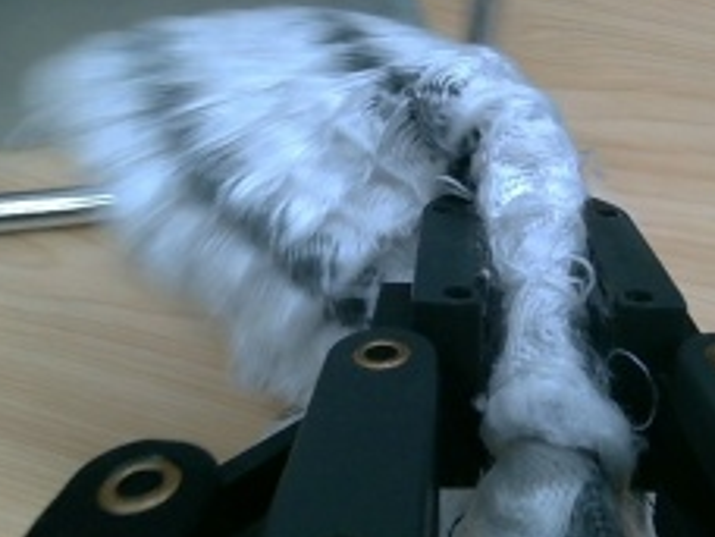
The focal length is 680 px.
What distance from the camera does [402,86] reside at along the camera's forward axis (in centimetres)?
11.4

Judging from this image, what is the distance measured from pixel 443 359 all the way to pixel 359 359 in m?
0.01

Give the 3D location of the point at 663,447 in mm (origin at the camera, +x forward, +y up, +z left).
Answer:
(73, -20, -34)

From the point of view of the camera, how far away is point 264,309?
0.11m

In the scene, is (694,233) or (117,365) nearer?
(117,365)

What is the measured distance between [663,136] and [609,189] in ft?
0.12

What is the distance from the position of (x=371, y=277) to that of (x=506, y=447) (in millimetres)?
39

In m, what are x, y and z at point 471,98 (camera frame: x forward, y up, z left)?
(0.107, 0.027, -0.019)

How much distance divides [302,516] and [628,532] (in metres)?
0.04

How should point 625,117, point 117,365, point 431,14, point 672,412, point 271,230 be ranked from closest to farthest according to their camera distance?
point 672,412, point 271,230, point 117,365, point 625,117, point 431,14

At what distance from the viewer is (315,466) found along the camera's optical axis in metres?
0.06

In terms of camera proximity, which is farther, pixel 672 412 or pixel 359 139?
pixel 359 139

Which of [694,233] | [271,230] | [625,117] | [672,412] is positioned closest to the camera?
[672,412]

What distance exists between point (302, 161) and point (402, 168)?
1.6 centimetres

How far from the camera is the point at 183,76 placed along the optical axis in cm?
12.0

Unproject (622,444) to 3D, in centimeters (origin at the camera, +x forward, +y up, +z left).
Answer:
(7.3, -1.9, -2.9)

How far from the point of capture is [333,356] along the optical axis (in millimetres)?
73

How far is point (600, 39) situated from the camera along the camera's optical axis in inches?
9.90

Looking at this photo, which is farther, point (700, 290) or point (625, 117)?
point (625, 117)

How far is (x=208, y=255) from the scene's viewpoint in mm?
109

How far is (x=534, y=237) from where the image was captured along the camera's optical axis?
90 mm

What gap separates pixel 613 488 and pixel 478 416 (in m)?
0.02

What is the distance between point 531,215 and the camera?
9.2 cm
